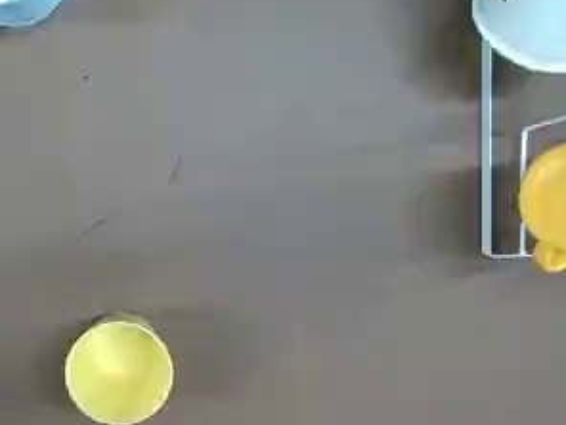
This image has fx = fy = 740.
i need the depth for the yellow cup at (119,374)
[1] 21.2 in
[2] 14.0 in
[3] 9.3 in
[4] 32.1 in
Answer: [1] 21.2 in
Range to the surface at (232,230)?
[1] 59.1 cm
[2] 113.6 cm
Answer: [1] 59.1 cm
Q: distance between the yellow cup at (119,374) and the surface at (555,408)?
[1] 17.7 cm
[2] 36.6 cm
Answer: [2] 36.6 cm
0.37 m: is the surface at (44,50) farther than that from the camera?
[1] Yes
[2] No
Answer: [1] Yes
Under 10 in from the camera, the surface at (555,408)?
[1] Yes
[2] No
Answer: [2] No
